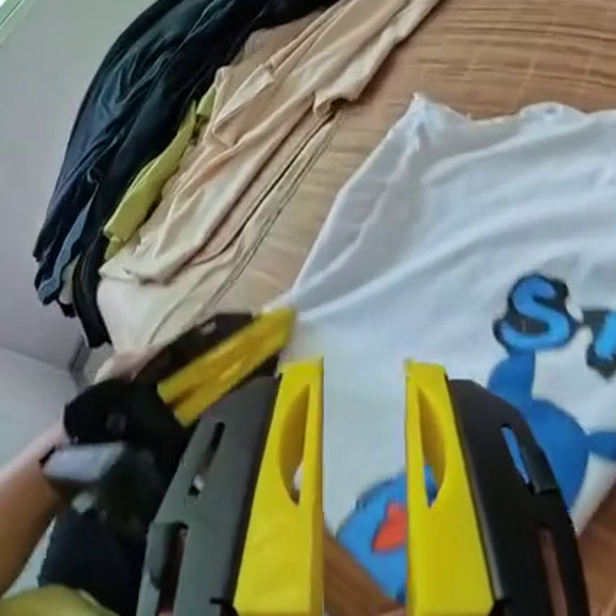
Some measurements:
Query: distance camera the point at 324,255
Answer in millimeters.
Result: 520 mm.
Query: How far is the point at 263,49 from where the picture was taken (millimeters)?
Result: 876 mm.
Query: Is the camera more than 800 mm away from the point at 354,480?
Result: No.
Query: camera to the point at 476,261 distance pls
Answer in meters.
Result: 0.426 m.
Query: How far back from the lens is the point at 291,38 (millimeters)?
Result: 856 mm.
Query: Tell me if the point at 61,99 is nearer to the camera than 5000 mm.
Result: Yes.
